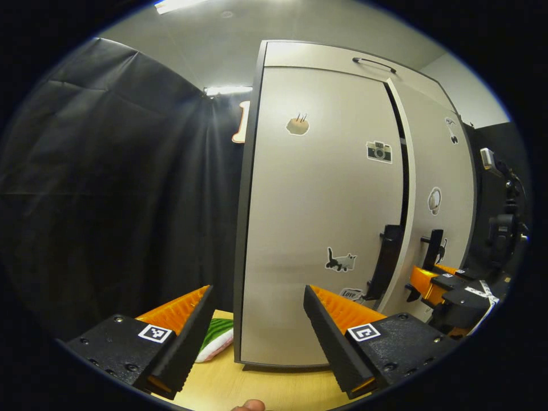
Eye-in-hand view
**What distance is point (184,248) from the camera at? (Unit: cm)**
59.2 centimetres.

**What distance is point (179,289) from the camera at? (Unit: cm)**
54.7 centimetres.

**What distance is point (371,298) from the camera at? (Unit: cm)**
22.3 centimetres.

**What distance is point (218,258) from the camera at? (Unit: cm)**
66.1 centimetres.

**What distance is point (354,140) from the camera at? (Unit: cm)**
24.9 centimetres.

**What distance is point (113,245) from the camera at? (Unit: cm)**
36.9 centimetres.

